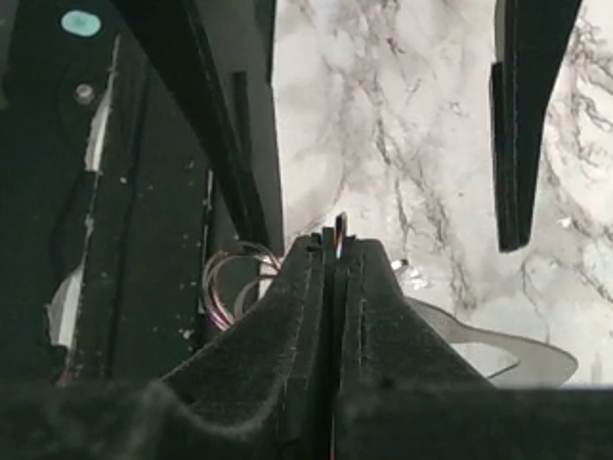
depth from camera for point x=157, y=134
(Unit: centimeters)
44.0 centimeters.
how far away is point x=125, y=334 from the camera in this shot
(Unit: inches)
15.7 inches.
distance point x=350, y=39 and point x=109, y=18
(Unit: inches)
5.9 inches.
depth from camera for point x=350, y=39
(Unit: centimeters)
46.6 centimeters.
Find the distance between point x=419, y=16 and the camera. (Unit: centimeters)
47.4 centimeters.
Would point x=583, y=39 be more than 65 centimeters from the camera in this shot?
No.
